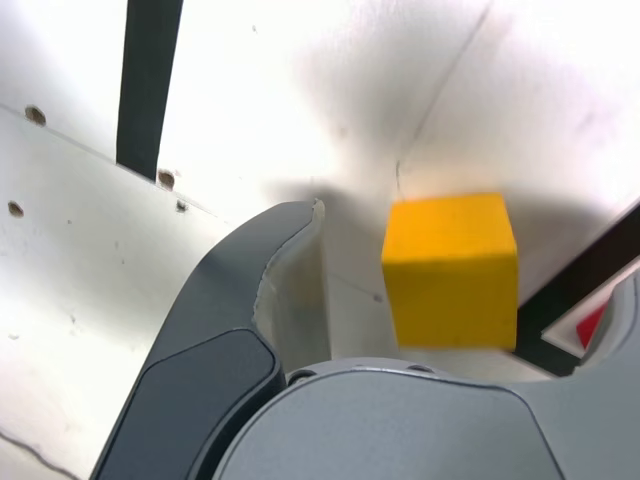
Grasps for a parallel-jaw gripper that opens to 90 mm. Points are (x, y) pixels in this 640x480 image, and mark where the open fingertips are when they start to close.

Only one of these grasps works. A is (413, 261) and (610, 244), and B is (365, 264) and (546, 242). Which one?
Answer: B

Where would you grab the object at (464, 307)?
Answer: [[367, 260], [539, 248]]

